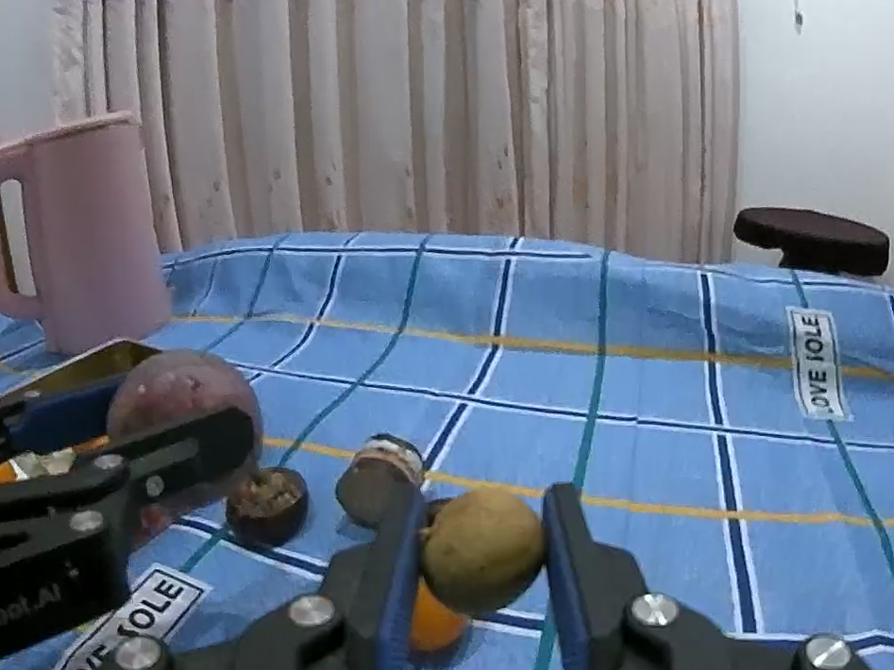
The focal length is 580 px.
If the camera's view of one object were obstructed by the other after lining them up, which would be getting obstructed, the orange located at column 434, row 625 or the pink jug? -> The pink jug
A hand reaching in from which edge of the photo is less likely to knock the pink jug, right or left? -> Right
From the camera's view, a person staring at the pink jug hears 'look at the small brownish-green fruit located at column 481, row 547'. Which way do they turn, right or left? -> Right
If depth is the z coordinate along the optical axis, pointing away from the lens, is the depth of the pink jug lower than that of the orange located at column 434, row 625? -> No
